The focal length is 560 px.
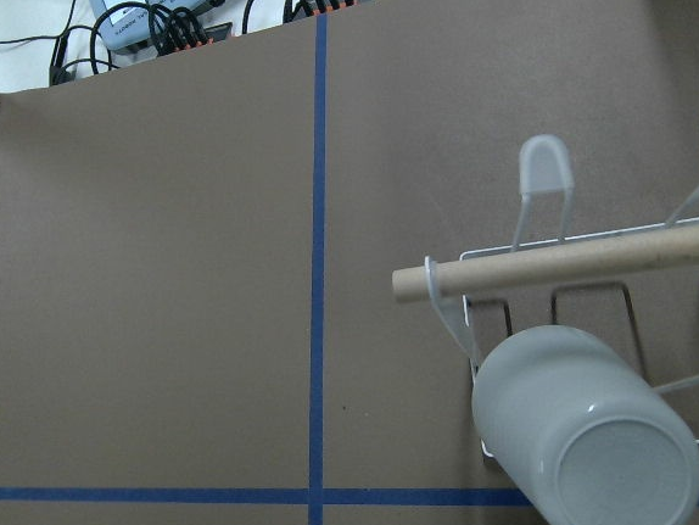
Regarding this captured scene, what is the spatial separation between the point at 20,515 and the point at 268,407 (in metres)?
0.23

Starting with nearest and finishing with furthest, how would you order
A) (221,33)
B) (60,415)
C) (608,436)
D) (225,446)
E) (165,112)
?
(608,436), (225,446), (60,415), (165,112), (221,33)

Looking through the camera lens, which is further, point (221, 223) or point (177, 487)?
point (221, 223)

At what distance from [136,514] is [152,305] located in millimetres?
159

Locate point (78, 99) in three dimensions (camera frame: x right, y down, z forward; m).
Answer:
(-0.274, -0.165, 0.568)

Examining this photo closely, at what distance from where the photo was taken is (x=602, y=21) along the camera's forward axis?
0.41 m

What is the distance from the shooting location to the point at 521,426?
20.5 cm

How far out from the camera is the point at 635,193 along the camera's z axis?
369mm

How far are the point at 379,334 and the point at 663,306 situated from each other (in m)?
0.18

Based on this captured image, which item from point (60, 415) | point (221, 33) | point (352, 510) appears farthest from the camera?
point (221, 33)

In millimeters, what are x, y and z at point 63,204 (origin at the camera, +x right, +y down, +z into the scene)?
(-270, -55, 531)

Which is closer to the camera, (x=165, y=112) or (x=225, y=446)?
(x=225, y=446)

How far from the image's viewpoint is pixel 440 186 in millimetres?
415

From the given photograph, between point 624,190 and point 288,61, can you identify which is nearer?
point 624,190

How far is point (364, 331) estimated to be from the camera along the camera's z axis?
1.307ft

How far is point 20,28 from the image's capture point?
816mm

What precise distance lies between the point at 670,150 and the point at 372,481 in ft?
0.96

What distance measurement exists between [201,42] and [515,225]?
1.422 ft

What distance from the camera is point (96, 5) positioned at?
0.72 metres

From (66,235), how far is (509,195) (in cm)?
39.3

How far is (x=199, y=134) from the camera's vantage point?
504 millimetres

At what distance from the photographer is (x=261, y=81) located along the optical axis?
50.0 centimetres

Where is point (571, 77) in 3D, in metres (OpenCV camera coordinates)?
(0.160, -0.134, 0.409)
